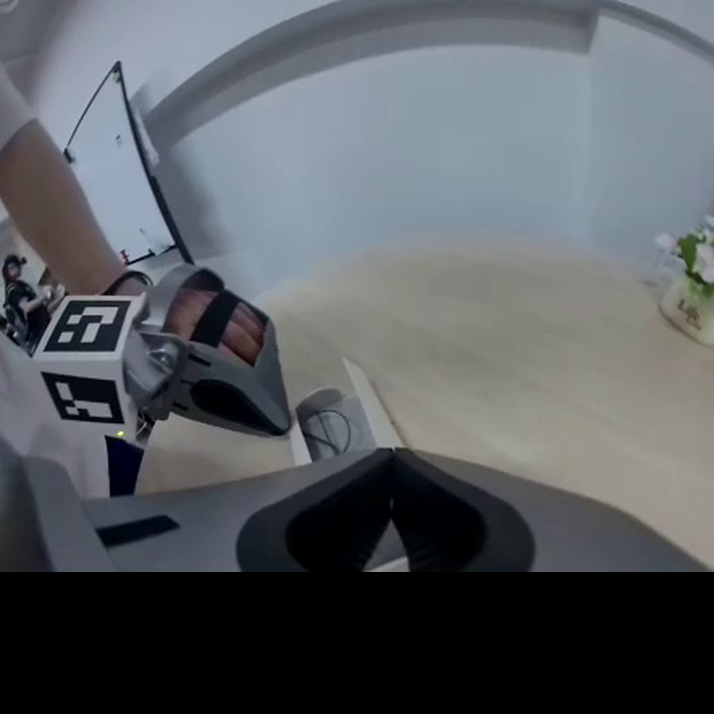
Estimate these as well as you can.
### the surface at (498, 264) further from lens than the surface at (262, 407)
yes

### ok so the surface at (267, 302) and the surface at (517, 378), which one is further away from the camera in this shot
Farther: the surface at (267, 302)

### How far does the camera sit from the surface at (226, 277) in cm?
Around 133.9 cm.

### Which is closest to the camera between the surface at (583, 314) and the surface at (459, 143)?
Closer: the surface at (583, 314)

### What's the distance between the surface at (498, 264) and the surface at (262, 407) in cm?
Roughly 47.1 cm.

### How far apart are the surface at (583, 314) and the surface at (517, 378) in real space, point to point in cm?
Looks like 18.2 cm.

